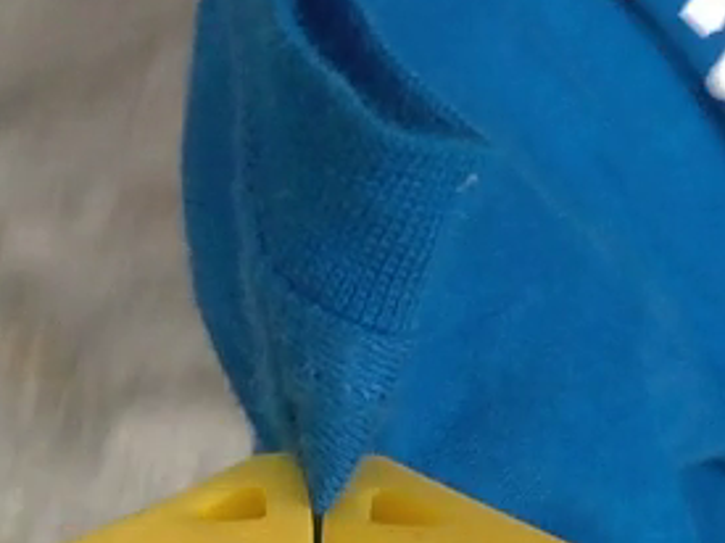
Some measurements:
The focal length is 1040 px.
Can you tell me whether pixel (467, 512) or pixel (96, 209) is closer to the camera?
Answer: Pixel (467, 512).
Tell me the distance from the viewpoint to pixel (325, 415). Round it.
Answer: 0.09 meters.
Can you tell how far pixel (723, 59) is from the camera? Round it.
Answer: 0.21 meters.
